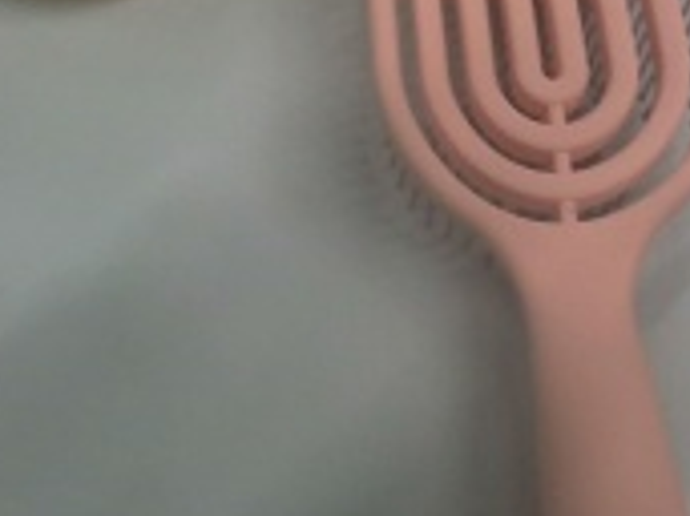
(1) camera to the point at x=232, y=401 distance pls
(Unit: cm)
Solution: 18.6
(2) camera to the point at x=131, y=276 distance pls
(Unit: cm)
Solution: 19.6
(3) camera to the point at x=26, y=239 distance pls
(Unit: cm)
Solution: 20.1
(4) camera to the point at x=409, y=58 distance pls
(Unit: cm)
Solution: 18.1
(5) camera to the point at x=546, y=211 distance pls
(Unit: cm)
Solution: 17.4
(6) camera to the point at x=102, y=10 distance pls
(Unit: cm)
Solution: 22.3
